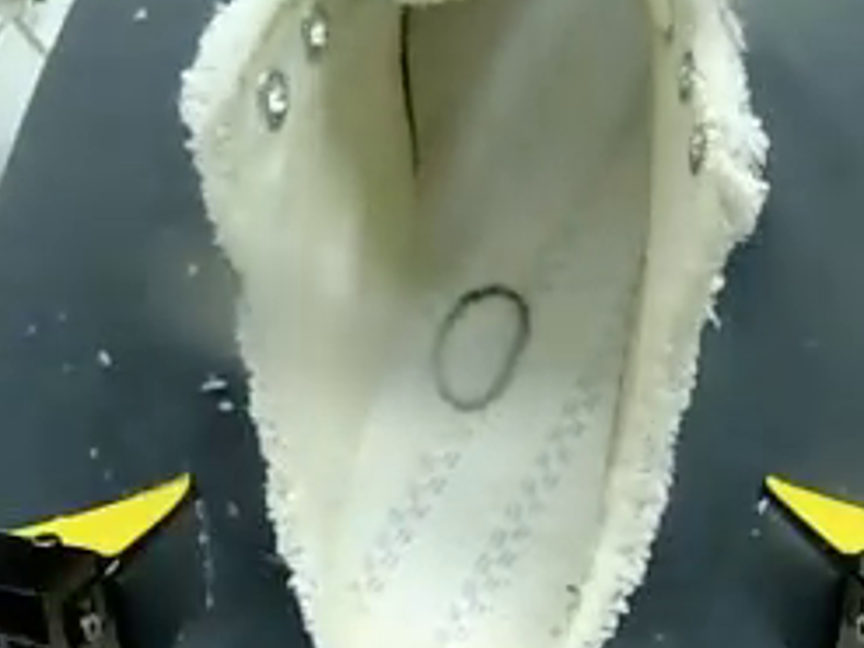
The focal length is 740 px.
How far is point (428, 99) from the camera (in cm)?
21.2
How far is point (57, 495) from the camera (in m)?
0.18
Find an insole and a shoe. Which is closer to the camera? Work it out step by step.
Insole: at (487, 432), depth ≈ 17.9 cm
Shoe: at (477, 141), depth ≈ 20.9 cm
Depths: 17.9 < 20.9
Closer: insole
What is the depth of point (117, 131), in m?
0.22
